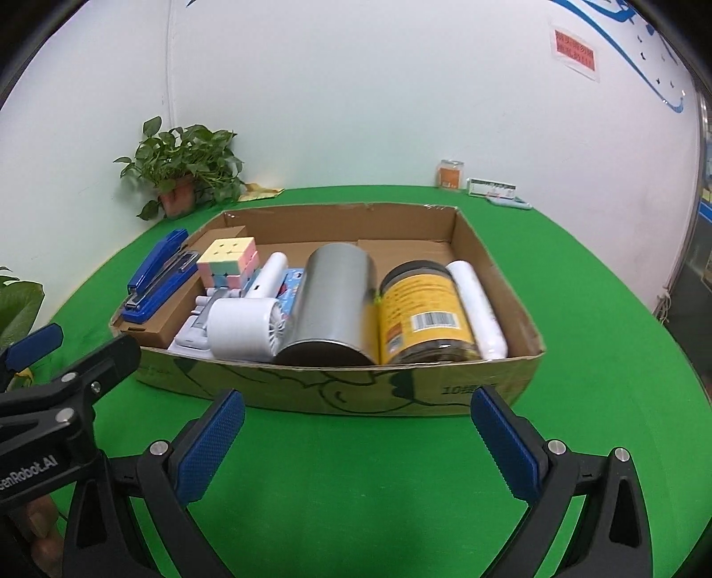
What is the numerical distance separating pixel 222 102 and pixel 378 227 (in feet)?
2.73

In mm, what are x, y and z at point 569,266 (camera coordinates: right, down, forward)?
(458, -96, 461)

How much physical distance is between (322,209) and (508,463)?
1.694ft

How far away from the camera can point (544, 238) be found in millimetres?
582

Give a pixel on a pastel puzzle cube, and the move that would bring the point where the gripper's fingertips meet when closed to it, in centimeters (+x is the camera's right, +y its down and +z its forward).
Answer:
(229, 258), offset (-15.4, -10.0, 17.5)

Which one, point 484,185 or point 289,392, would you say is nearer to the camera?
point 289,392

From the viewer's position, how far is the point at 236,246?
325 millimetres

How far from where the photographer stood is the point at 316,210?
511 mm

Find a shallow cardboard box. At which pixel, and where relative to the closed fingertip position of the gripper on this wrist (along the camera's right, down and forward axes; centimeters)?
(338, 394), offset (-1.6, 3.2, 9.1)

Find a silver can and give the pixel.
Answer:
(332, 307)

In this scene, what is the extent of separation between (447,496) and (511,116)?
1166 millimetres

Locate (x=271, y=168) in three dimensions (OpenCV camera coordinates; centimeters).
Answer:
(-32.0, -53.1, 89.9)

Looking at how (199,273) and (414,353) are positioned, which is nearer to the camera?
(414,353)

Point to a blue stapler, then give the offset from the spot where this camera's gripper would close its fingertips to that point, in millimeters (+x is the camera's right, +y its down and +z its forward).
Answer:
(156, 276), offset (-260, -81, 158)

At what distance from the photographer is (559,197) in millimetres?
903

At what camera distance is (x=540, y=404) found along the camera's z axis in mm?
222

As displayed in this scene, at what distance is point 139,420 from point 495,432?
331mm

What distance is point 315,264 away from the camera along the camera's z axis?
303 millimetres

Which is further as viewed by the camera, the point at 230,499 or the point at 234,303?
the point at 234,303

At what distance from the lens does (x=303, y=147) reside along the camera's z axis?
856mm

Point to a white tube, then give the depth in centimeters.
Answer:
[476, 307], 27.5 centimeters

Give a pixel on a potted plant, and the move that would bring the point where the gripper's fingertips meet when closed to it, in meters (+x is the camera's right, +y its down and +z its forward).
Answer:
[178,167], offset (-0.574, -0.499, 0.534)

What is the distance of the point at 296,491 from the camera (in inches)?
7.29
